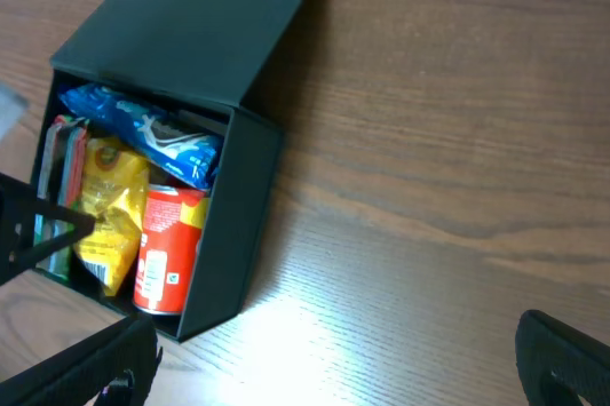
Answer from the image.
To line the gripper up with the blue foil snack packet at column 172, row 142, it needs to move 4.7 inches to the left.
Relative to my fingers, the yellow snack packet at column 117, row 167 is on my left.
Projected onto the approach axis, the distance from the fingertips to the blue foil snack packet at column 172, row 142 comes to 7.9 inches.
